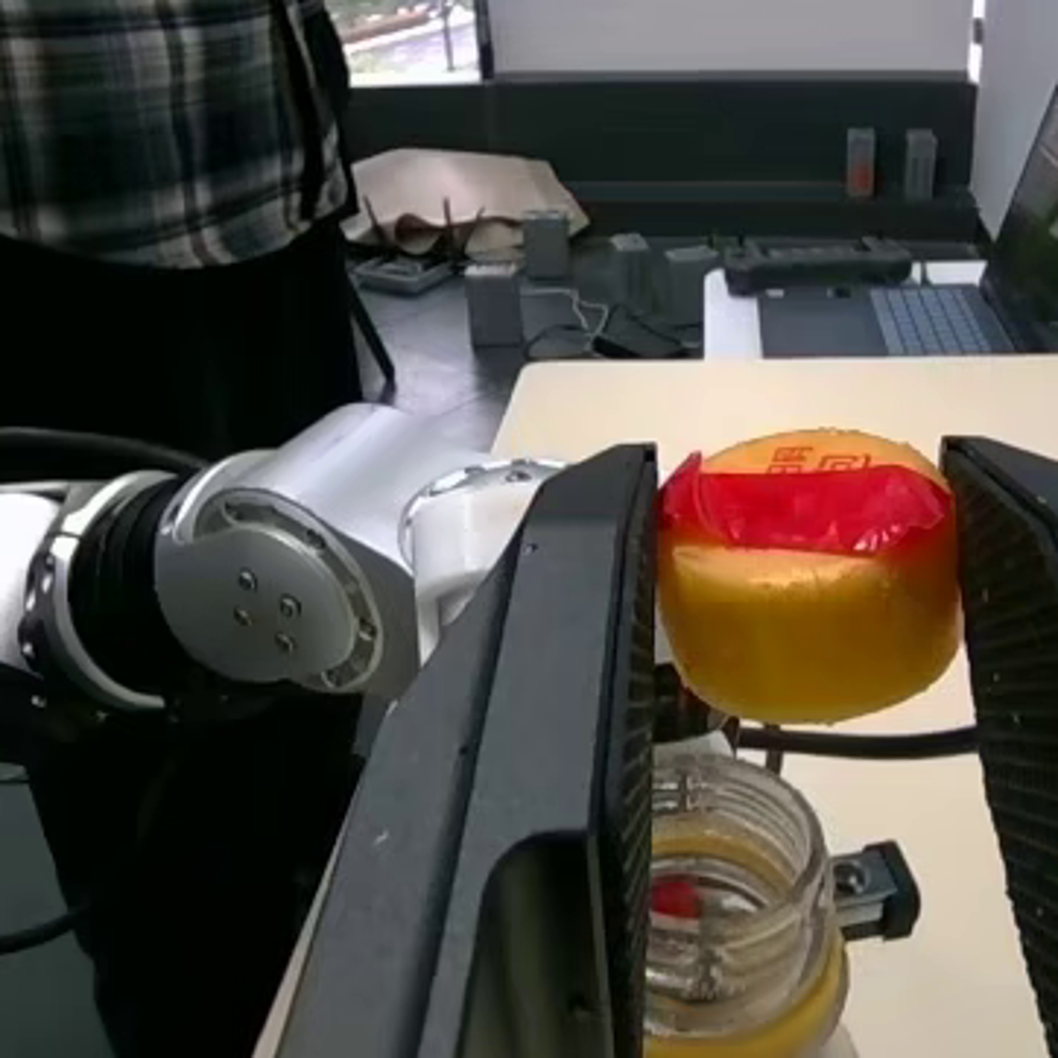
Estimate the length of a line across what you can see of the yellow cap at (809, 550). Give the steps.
Actual span: about 2.6 cm
Endpoints: (809, 431), (809, 720)
Span in pixels = 720 - 431 = 289 px
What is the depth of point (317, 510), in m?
0.249
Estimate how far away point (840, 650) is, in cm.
9.1
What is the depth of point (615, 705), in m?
0.065
